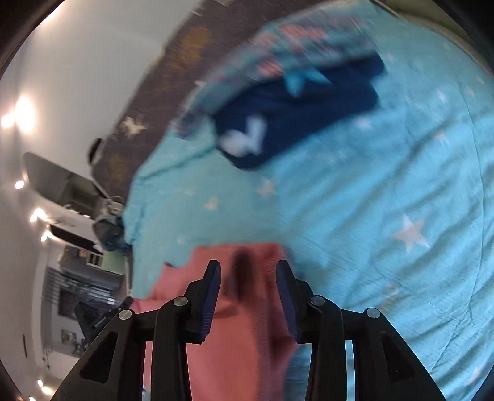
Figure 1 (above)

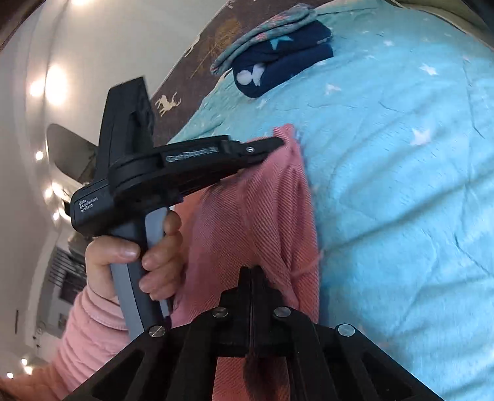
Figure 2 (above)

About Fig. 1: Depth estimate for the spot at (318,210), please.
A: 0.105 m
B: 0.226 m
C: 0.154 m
C
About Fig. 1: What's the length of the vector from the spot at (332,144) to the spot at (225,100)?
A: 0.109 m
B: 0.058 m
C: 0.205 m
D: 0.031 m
A
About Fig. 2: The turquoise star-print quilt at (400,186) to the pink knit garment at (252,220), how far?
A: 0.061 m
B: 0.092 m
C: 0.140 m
B
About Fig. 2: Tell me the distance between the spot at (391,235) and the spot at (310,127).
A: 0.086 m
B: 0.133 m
B
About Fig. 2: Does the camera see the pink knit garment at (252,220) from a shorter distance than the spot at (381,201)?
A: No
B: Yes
A
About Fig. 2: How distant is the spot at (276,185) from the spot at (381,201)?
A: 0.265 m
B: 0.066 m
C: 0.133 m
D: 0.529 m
B
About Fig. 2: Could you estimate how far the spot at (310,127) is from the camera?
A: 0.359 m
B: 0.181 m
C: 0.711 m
B
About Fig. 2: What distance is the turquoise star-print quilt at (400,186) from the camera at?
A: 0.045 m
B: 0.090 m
B
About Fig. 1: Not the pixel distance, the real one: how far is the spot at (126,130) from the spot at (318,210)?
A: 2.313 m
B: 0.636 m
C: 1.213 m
C
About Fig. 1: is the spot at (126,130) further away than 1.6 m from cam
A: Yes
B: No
B
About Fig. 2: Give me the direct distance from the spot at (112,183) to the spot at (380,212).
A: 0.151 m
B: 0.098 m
A
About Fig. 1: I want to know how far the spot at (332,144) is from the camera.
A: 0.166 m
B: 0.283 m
A
